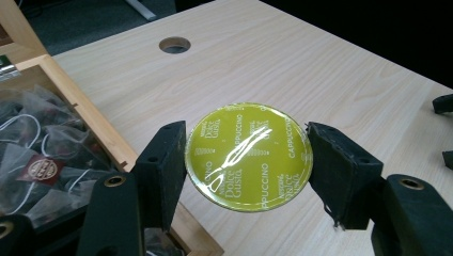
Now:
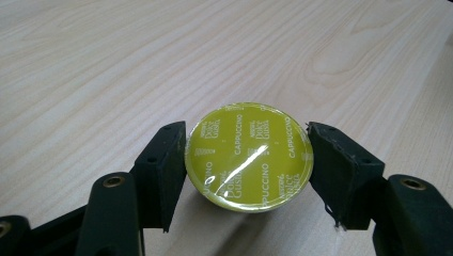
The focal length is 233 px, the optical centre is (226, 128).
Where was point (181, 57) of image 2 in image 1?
hidden
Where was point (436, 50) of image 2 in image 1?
[413, 113]
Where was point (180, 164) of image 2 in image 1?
on the gripper
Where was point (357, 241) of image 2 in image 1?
hidden
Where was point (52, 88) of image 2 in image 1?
hidden
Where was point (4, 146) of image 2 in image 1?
hidden
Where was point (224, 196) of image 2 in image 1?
moved
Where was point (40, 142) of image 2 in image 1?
hidden
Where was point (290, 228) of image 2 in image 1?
[319, 216]
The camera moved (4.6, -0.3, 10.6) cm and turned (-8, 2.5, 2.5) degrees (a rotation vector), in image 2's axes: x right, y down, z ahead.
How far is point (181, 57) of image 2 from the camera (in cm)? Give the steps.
In image 1: hidden, so can't triangulate
Depth: about 17.3 cm
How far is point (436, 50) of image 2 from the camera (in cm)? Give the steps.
In image 1: (413, 113)
Lens distortion: small
With the camera's turn undone = (413, 113) rotated by (8, -2.5, -2.5) degrees = (399, 73)
Shift in x = 399 - 436 = -37 px
Pixels from centre = 399 - 226 = 173 px
Depth = (focal length * move right - pixels from centre * move ahead) / shift = (233 * 4.6 - 173 * 10.6) / (-37) = (1071.8 - 1833.8) / (-37) = -762 / (-37) = 20.6 cm
